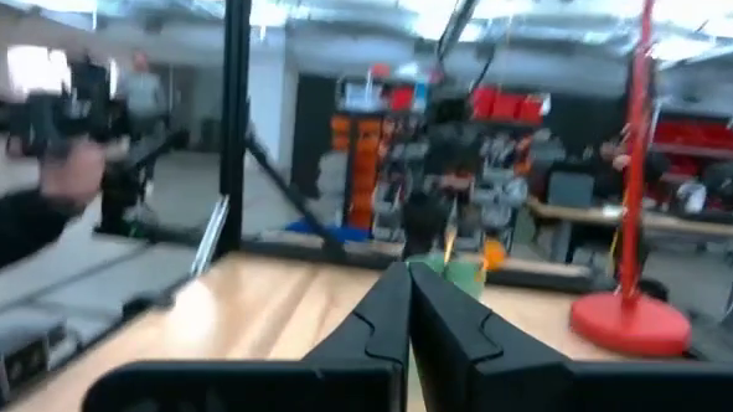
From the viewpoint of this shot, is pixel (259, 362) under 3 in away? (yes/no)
Yes.

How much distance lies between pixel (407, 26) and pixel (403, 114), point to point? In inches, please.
Approx. 83.1 in.

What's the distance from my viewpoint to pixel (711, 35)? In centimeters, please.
Approx. 390.4 cm.

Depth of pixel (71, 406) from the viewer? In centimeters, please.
Approx. 35.0 cm.

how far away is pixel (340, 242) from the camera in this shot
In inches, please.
Approx. 29.6 in.

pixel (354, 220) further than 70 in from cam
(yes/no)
Yes.

